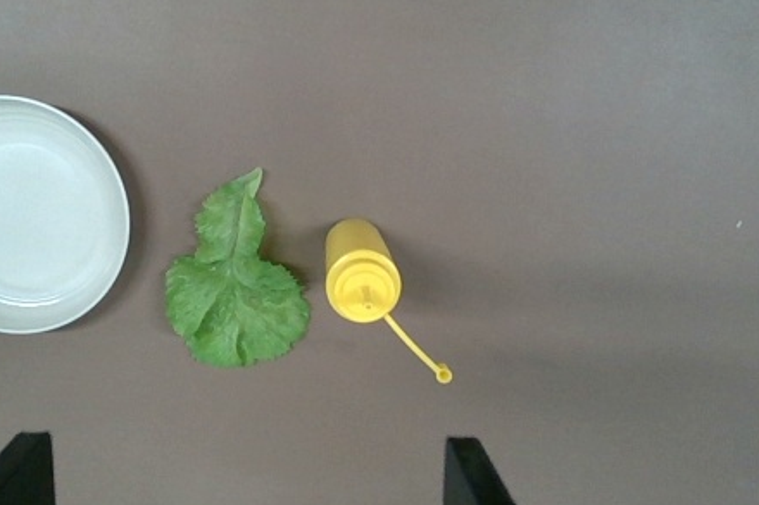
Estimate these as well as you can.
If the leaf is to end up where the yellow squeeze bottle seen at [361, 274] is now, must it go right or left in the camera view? Right.
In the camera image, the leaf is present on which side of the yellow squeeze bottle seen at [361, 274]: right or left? Left.
